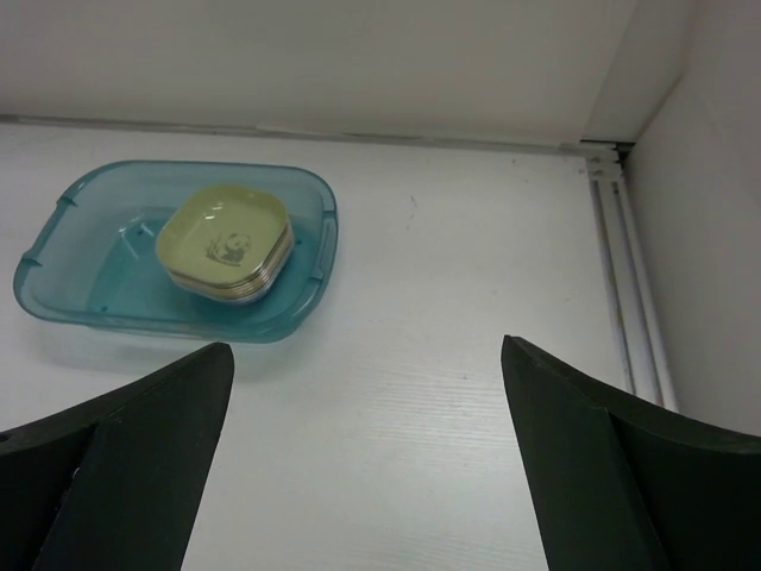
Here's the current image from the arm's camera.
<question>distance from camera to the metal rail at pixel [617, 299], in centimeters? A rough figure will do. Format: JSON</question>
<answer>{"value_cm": 60}</answer>
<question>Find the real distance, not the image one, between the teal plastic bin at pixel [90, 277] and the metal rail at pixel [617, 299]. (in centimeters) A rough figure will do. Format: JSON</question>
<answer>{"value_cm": 70}</answer>
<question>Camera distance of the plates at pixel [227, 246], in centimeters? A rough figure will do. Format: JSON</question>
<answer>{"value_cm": 60}</answer>
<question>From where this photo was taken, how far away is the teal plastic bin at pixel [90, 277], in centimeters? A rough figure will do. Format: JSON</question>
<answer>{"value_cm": 63}</answer>
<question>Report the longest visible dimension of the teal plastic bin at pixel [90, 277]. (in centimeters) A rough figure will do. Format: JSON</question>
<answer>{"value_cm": 37}</answer>
